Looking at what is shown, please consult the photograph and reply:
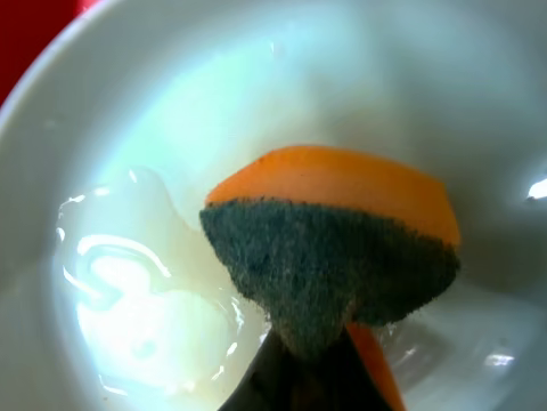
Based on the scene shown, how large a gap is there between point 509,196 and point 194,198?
9.3 centimetres

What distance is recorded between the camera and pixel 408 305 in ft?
0.291

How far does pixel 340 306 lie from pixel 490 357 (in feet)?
0.234

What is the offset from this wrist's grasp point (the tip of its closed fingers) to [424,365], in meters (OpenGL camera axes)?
(0.039, -0.017, -0.018)

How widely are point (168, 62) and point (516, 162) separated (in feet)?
0.331

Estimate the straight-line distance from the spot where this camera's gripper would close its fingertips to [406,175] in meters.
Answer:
0.051

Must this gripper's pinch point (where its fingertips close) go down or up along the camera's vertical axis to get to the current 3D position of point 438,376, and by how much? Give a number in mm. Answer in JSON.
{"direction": "down", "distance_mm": 21}

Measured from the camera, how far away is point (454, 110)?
3.89 inches

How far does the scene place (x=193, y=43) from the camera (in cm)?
9.4

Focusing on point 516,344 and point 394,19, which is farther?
point 516,344

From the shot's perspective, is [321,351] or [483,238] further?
[483,238]

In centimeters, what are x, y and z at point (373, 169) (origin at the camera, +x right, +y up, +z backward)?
(2.6, 0.9, -9.6)

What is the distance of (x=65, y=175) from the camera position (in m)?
0.103

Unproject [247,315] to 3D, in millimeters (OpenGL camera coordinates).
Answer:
(-7, -33, -112)

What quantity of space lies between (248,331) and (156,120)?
66mm

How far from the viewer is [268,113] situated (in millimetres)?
99

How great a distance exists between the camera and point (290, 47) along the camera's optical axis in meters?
0.095

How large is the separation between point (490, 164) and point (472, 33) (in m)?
0.037

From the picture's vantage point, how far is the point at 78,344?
112 mm

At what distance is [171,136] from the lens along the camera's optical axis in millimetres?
101

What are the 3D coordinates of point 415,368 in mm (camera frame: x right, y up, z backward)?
(45, -51, -112)

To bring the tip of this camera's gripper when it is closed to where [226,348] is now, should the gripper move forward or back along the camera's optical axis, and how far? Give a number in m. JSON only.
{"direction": "forward", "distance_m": 0.020}

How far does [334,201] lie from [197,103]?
4.5 cm

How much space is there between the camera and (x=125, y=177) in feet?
0.339
